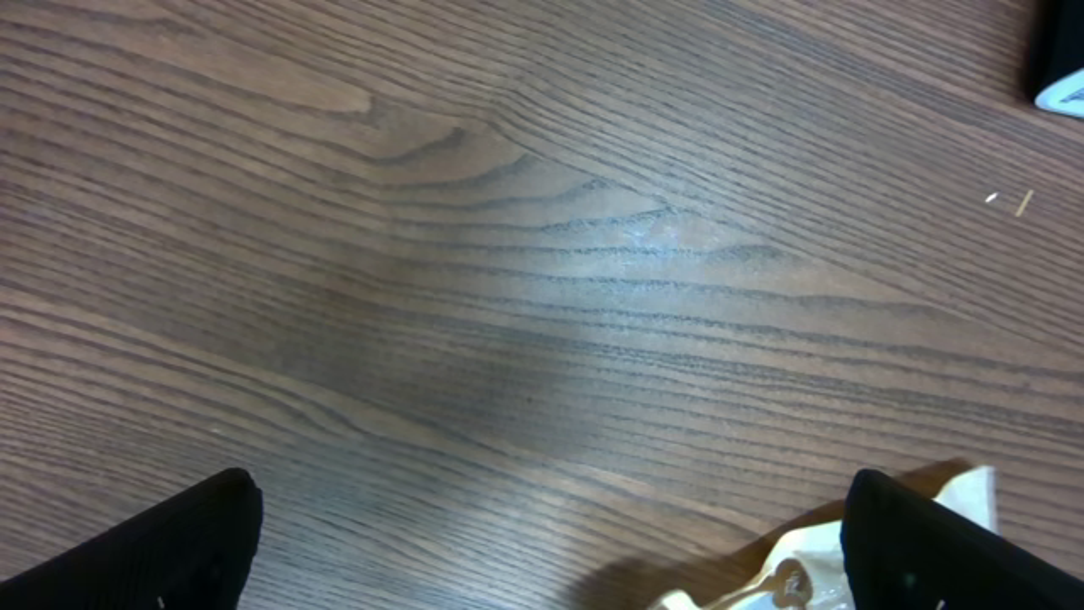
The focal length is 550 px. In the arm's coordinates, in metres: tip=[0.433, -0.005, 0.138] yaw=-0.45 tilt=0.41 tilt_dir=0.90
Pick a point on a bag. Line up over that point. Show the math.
Bag: at (813, 575)
Spot straight below the gripper: (510, 364)
Error right in the picture ≈ 0.146 m
Error up in the picture ≈ -0.102 m
Picture right, in the arm's axes = (cos(yaw), sin(yaw)) = (cos(-0.45), sin(-0.45)) = (0.900, -0.435)
Picture up, in the arm's axes = (-sin(yaw), cos(yaw)) = (0.435, 0.900)
Move = error right · picture right + error up · picture up = 0.146 · (0.900, -0.435) + (-0.102) · (0.435, 0.900) = (0.087, -0.155) m
Target = tip + move = (0.433, -0.005) + (0.087, -0.155) = (0.520, -0.160) m
Length of the move = √(0.087² + (-0.155)²) = 0.178 m
Lined up before the move (within 0.02 m)? 0.178 ≥ 0.02, so no
